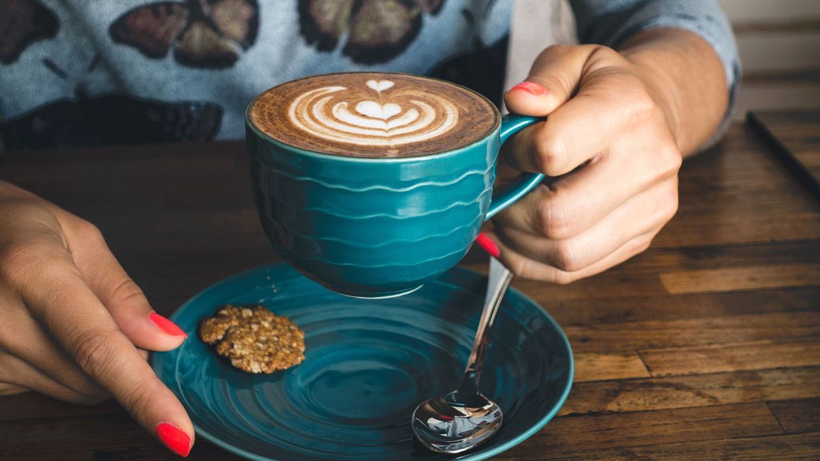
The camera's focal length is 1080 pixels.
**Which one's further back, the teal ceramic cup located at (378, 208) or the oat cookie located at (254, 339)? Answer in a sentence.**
Looking at the teal ceramic cup located at (378, 208) and the oat cookie located at (254, 339), the one further back is the oat cookie.

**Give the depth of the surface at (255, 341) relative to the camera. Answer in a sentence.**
The surface at (255, 341) sits 49.8 centimetres from the camera.

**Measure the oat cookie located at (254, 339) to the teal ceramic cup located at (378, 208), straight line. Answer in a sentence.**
As the crow flies, the oat cookie located at (254, 339) to the teal ceramic cup located at (378, 208) is 11.2 centimetres.

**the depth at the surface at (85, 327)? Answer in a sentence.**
Looking through the camera, the surface at (85, 327) is about 45.3 centimetres away.

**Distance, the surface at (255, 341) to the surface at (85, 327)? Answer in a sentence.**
distance from the surface at (255, 341) to the surface at (85, 327) is roughly 8.0 centimetres

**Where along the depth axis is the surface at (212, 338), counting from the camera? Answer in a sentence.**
The range from the camera to the surface at (212, 338) is 49.7 centimetres.

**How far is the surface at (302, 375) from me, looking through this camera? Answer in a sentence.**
The surface at (302, 375) lies at roughly 49.2 centimetres from the camera.

